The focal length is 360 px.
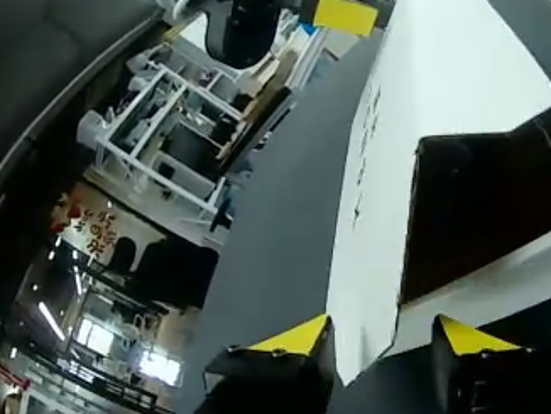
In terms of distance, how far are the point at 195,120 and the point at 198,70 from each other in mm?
696

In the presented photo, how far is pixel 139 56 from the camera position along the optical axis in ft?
11.433

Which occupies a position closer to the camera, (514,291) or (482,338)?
(482,338)

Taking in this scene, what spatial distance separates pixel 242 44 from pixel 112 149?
2892 mm

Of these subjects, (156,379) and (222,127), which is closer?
(222,127)

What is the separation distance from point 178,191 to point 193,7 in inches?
112.08

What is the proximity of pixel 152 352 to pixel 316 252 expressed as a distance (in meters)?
5.099

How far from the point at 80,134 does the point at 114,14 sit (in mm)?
1697

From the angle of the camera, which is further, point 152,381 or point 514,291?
point 152,381

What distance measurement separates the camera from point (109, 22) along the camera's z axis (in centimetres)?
348.5

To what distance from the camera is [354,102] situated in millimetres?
494

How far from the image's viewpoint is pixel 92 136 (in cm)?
291.1

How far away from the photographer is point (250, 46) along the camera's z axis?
29.3cm

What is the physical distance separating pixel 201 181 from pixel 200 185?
0.041 metres

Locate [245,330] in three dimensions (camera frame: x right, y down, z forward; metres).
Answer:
(-0.044, 0.154, 0.435)

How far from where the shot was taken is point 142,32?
4194 mm

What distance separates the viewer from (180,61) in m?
3.788

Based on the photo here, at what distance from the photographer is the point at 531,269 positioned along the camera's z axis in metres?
0.108

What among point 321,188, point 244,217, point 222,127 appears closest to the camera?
point 321,188

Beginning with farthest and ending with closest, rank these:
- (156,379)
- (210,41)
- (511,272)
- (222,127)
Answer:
1. (156,379)
2. (222,127)
3. (210,41)
4. (511,272)

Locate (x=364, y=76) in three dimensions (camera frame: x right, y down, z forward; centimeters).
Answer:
(13.1, -20.4, 51.7)

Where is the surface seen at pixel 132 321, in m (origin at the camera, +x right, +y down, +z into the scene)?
(-2.313, 1.722, 5.035)

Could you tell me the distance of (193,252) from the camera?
6.596 ft
